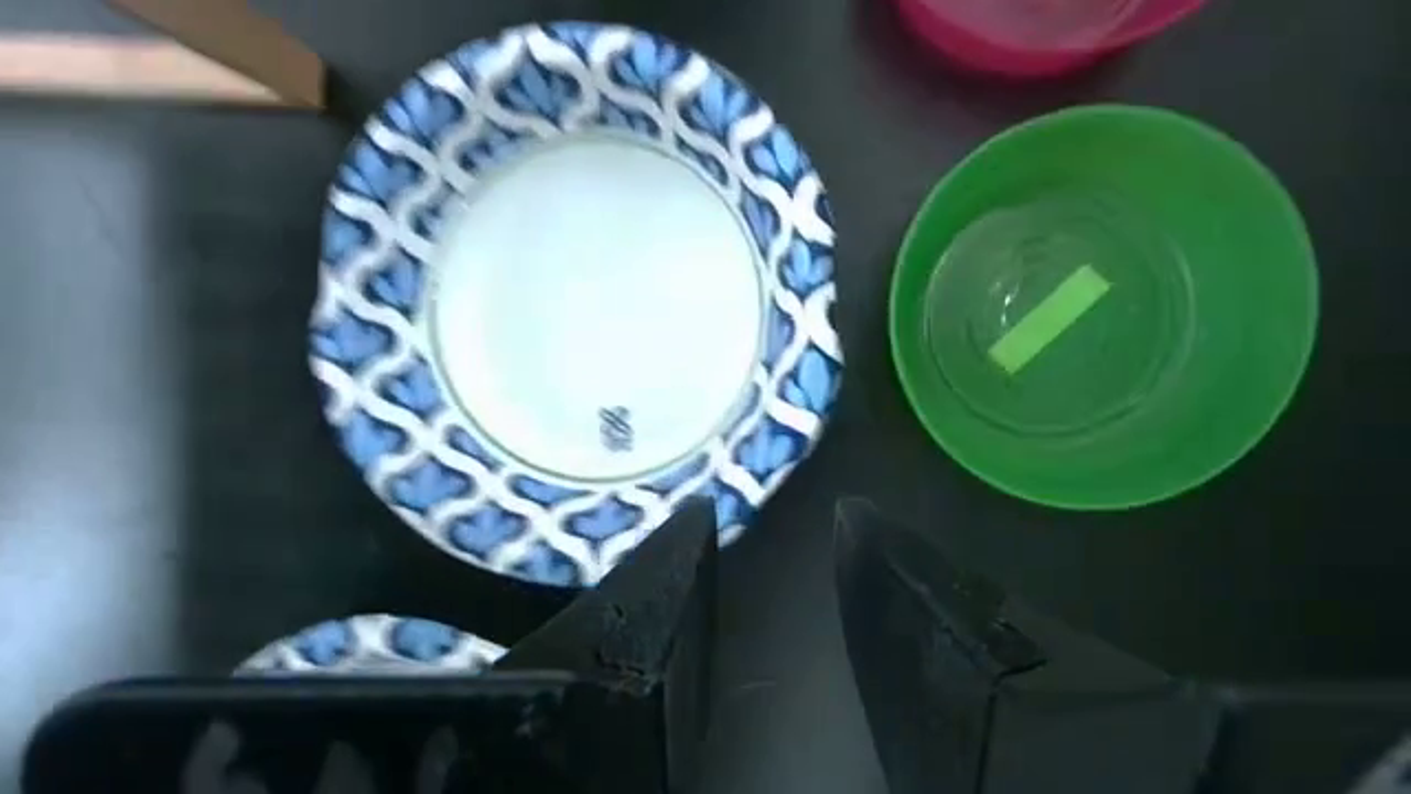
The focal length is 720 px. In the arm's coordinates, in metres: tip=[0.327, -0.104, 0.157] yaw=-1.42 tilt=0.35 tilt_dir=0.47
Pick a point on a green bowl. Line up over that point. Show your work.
Green bowl: at (1103, 309)
Where the gripper would land: (789, 459)
Error right in the picture ~ 0.108 m
Error up in the picture ~ 0.048 m
Picture right, in the arm's axes = (cos(yaw), sin(yaw)) = (cos(-1.42), sin(-1.42)) = (0.150, -0.989)
Picture up, in the arm's axes = (-sin(yaw), cos(yaw)) = (0.989, 0.150)
Move = error right * picture right + error up * picture up = 0.108 * (0.150, -0.989) + 0.048 * (0.989, 0.150) = (0.064, -0.100) m
Target = tip + move = (0.327, -0.104) + (0.064, -0.100) = (0.391, -0.204) m
Distance to move = sqrt(0.064**2 + (-0.100)**2) = 0.119 m
Lined up before moving (within 0.02 m)? 0.119 >= 0.02, so no
